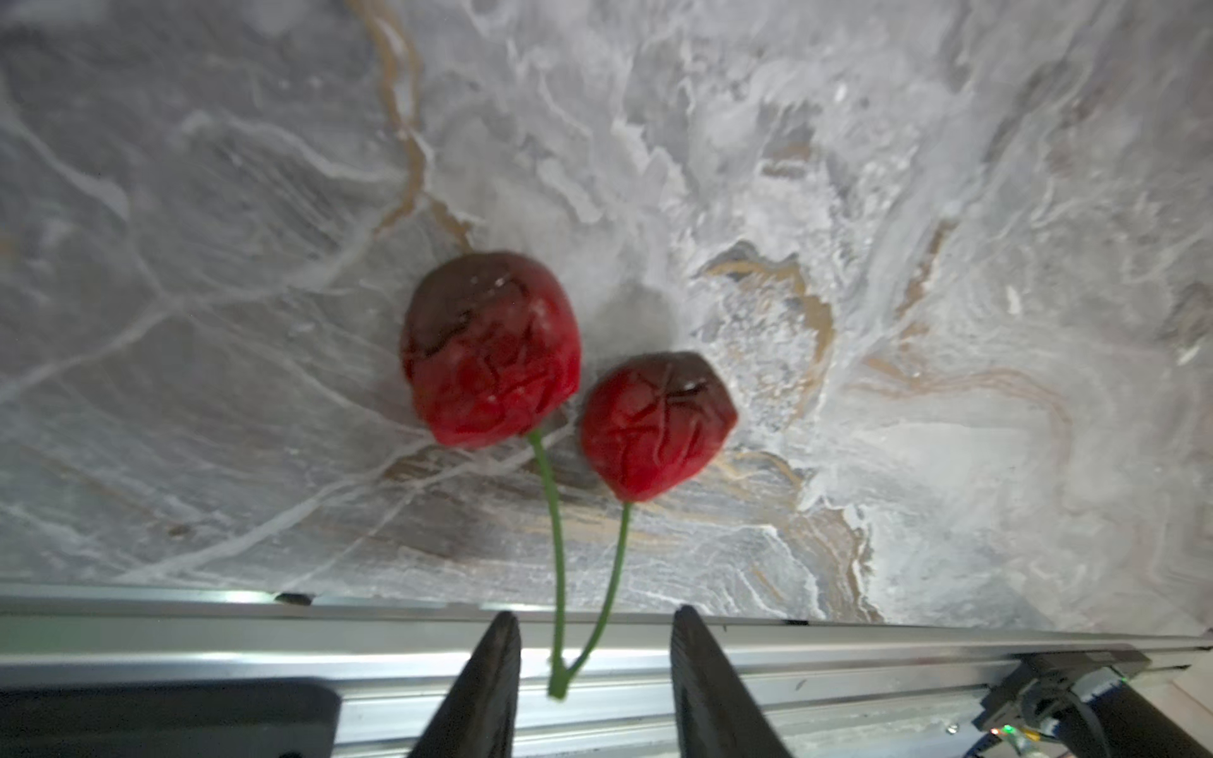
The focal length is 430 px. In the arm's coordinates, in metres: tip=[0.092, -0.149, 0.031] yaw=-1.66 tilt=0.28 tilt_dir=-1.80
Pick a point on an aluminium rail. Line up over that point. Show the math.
Aluminium rail: pixel (196, 649)
Going straight down, the gripper lands at: (567, 558)
Offset right in the image ≈ -0.089 m
Offset up in the image ≈ -0.009 m
Image right, in the arm's axes = (cos(yaw), sin(yaw)) = (cos(-1.66), sin(-1.66)) = (-0.089, -0.996)
Image up, in the arm's axes = (-sin(yaw), cos(yaw)) = (0.996, -0.089)
Move = offset right * image right + offset up * image up = -0.089 * (-0.089, -0.996) + (-0.009) * (0.996, -0.089) = (-0.001, 0.089) m
Target = tip + move = (0.092, -0.149) + (-0.001, 0.089) = (0.091, -0.060) m
Length of the move = sqrt((-0.001)^2 + 0.089^2) = 0.089 m
Already lined up (within 0.02 m)? 0.089 >= 0.02, so no
